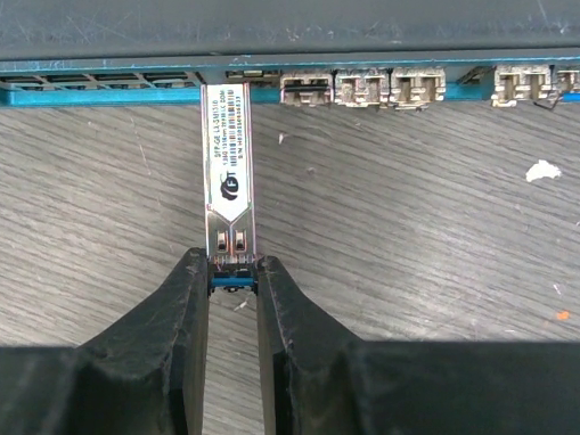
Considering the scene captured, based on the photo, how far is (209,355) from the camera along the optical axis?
163mm

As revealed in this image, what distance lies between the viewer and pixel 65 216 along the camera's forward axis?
16.0 centimetres

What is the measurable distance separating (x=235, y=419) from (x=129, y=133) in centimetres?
10.2

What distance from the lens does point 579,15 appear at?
0.117 m

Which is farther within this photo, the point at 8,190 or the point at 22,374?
the point at 8,190

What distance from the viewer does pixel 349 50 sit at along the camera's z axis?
0.385 feet

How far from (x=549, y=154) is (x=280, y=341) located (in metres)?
0.122

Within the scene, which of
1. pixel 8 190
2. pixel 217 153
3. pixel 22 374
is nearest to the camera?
pixel 22 374

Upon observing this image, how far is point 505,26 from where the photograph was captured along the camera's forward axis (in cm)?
11.7

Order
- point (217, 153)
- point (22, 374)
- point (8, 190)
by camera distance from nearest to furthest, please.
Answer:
point (22, 374), point (217, 153), point (8, 190)

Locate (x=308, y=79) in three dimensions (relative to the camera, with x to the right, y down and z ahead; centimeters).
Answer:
(0.4, -3.5, 12.6)

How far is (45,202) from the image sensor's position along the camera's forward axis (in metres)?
0.159

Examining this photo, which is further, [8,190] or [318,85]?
[8,190]

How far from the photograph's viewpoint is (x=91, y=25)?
0.114m

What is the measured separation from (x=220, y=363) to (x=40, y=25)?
0.114 meters

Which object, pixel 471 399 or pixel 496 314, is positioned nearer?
pixel 471 399

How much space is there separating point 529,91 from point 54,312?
0.522 feet

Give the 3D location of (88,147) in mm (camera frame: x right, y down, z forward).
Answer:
(-68, -23, 159)

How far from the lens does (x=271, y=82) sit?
131mm

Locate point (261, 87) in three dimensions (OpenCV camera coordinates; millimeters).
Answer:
(-8, -36, 135)

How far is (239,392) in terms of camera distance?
0.538 ft

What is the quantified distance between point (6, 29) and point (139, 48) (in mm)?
34

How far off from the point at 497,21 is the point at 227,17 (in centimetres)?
6.2
